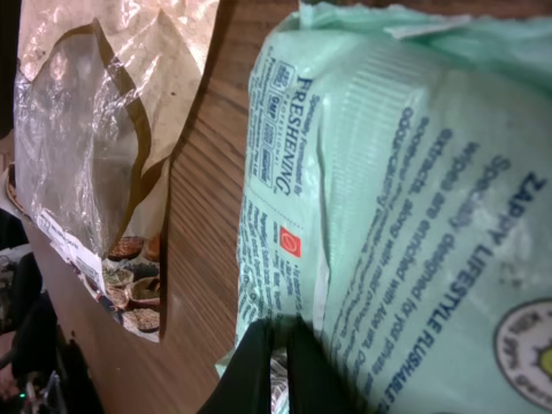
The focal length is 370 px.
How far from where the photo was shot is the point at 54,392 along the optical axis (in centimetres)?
42.1

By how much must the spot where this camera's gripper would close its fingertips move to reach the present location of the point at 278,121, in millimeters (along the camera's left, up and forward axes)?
(3, 53, -13)

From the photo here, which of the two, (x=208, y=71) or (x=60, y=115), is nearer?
(x=208, y=71)

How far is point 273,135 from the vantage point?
8.4 cm

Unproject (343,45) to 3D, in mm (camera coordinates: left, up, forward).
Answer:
(-13, 32, 73)

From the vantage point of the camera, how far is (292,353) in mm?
78

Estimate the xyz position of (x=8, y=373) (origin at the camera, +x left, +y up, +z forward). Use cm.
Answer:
(129.6, -80.7, 185.2)

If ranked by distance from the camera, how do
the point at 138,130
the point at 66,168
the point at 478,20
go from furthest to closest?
the point at 66,168
the point at 138,130
the point at 478,20

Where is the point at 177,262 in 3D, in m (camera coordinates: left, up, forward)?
(0.047, -0.027, 0.180)

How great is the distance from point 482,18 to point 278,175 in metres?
0.05

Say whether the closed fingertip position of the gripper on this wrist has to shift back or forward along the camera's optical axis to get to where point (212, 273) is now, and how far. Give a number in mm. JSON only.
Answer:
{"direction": "forward", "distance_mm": 60}

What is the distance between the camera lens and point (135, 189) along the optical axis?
0.516 feet

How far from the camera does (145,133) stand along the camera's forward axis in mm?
141

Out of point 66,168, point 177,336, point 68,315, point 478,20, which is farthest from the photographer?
point 68,315

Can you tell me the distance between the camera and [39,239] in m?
0.55

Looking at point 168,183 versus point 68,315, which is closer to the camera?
point 168,183

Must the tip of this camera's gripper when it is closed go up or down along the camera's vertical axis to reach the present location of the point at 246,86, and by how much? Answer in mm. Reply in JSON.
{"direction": "up", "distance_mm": 72}

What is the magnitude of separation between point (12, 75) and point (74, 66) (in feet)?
0.74

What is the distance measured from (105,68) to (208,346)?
0.395ft

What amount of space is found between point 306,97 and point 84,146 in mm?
109

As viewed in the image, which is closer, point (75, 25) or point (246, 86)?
point (246, 86)

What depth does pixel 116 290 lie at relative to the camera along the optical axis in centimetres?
18.2

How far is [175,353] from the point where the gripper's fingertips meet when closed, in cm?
13.0

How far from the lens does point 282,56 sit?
81 mm

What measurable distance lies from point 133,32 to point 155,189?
66mm

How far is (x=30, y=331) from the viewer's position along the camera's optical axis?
5.732 feet
